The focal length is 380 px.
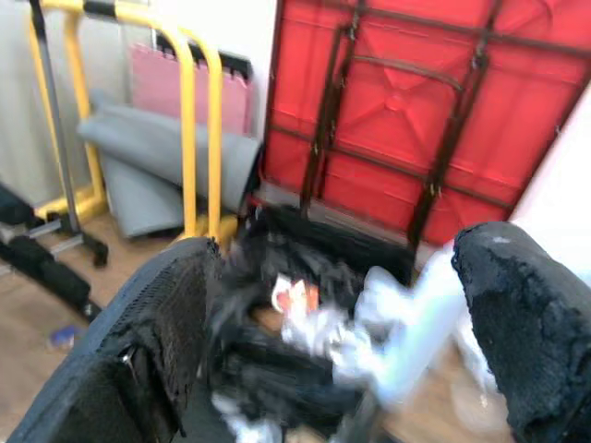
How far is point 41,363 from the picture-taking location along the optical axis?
95.7 cm

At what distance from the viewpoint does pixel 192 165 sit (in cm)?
122.6

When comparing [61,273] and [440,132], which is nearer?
[61,273]

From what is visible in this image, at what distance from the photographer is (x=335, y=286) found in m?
1.033

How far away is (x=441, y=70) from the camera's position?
1053 millimetres

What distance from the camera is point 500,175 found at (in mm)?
1109

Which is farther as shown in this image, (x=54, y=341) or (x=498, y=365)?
(x=54, y=341)

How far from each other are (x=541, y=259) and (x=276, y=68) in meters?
1.308

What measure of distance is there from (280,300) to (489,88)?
818 mm

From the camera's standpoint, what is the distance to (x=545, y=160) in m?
1.046

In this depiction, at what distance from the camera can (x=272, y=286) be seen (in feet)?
3.435

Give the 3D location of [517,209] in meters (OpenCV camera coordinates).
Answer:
(0.675, -0.027, 1.139)

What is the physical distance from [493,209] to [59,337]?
1.296m

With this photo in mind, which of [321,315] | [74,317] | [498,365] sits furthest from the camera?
[74,317]

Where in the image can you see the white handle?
[416,314]

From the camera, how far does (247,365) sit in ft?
2.947

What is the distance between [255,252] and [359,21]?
0.733m

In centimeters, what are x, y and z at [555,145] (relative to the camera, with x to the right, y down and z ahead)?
(71.2, -19.8, 102.6)
